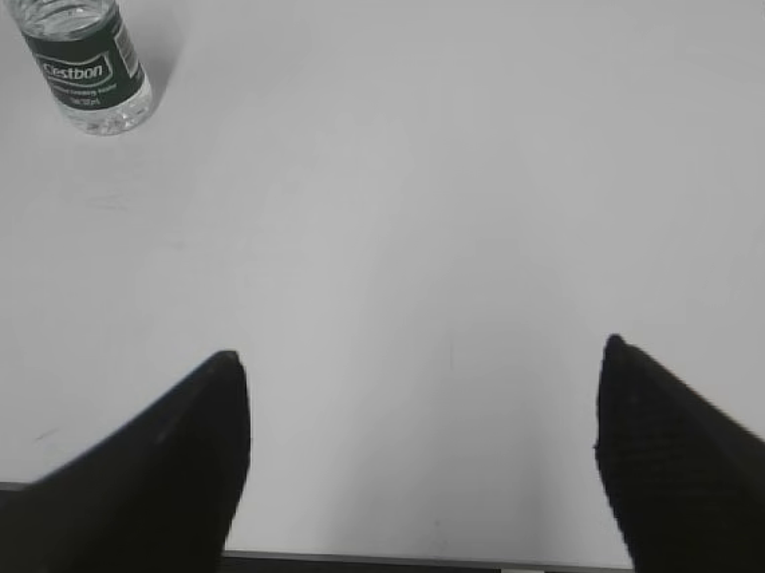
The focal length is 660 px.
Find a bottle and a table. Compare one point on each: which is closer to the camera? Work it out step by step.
Bottle: pixel (83, 51), depth ≈ 38.0 cm
Table: pixel (441, 197), depth ≈ 42.9 cm
Depths: 38.0 < 42.9
Answer: bottle
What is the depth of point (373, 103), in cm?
47.3
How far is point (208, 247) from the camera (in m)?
0.392
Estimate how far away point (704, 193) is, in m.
0.449
